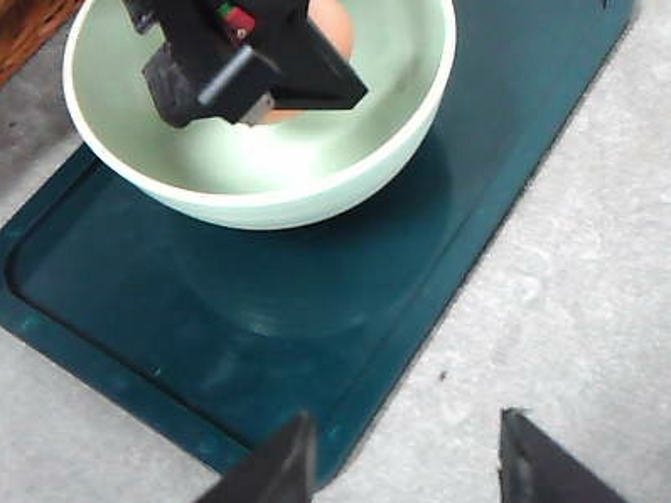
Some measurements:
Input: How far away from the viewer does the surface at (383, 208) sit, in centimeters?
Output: 29.8 cm
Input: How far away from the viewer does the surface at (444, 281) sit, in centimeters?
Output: 27.8 cm
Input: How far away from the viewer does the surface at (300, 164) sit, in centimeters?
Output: 30.5 cm
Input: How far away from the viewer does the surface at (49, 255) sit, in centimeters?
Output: 30.9 cm
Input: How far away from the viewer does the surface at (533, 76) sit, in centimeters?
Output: 31.6 cm
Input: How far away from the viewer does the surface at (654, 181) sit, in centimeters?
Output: 29.0 cm
